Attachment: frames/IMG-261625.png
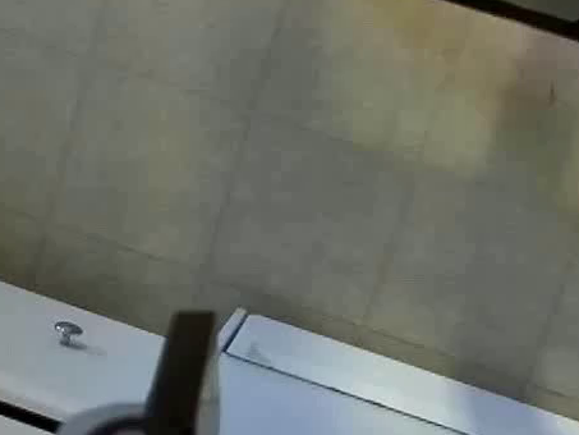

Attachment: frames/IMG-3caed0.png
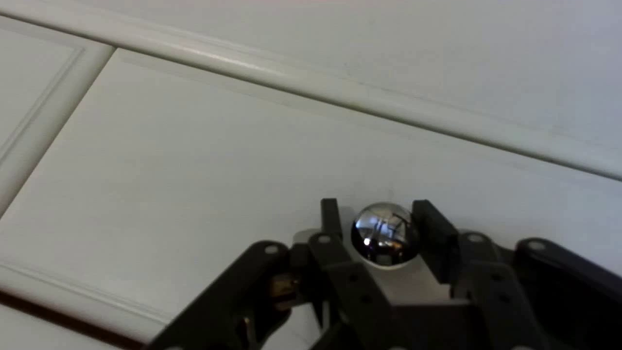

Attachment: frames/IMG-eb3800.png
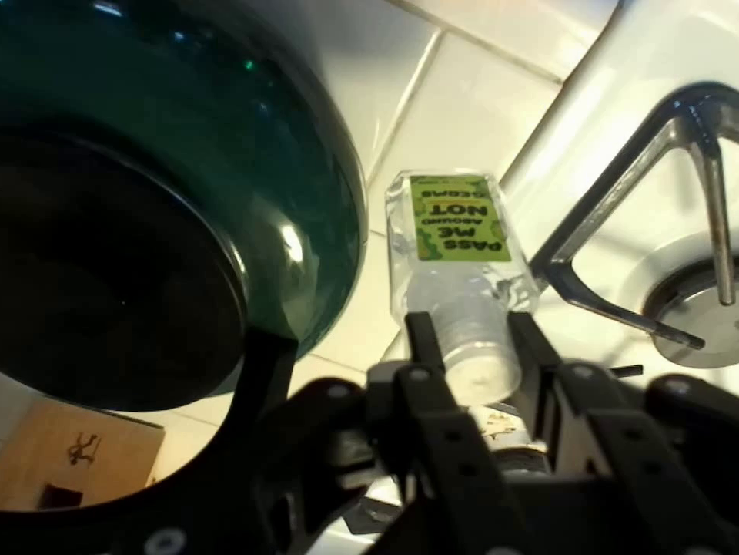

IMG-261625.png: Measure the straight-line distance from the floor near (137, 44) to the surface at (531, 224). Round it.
0.6 m
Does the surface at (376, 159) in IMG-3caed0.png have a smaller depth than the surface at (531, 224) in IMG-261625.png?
yes
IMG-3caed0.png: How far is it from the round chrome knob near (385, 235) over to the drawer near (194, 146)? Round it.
0.1 m
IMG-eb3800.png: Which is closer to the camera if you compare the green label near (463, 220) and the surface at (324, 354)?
the green label near (463, 220)
